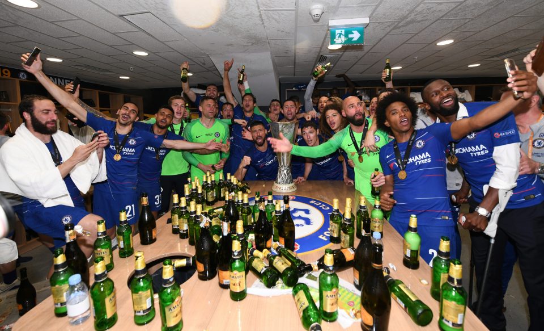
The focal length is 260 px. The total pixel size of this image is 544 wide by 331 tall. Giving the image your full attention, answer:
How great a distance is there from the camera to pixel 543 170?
207 cm

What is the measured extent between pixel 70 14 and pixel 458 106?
427 centimetres

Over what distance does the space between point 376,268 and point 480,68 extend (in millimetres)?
9550

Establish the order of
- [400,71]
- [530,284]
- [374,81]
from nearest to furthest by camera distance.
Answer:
[530,284] → [400,71] → [374,81]

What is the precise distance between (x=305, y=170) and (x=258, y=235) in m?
2.07

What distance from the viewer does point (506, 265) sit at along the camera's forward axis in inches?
82.4

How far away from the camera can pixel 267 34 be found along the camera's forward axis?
4.17 m

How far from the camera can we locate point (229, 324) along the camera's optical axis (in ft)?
3.32

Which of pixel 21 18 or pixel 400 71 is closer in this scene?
pixel 21 18

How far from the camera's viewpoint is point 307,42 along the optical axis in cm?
462

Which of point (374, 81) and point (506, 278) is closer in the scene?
point (506, 278)

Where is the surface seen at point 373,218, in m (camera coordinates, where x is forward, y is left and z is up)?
(1.57, -0.60, -0.32)

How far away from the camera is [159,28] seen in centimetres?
376

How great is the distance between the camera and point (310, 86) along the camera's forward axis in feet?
16.6

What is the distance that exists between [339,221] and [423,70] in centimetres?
808

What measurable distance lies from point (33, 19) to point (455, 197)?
5221mm

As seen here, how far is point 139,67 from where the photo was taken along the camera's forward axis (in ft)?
20.5

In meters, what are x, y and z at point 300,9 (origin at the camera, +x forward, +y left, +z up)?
(3.23, -0.35, 1.91)

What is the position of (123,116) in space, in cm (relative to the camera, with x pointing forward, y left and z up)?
(286, 162, 54)

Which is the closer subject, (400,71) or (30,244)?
(30,244)

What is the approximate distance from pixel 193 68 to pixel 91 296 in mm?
6285

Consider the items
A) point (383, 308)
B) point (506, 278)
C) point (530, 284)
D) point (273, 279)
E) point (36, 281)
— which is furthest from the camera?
point (36, 281)

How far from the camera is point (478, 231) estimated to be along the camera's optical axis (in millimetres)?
1946
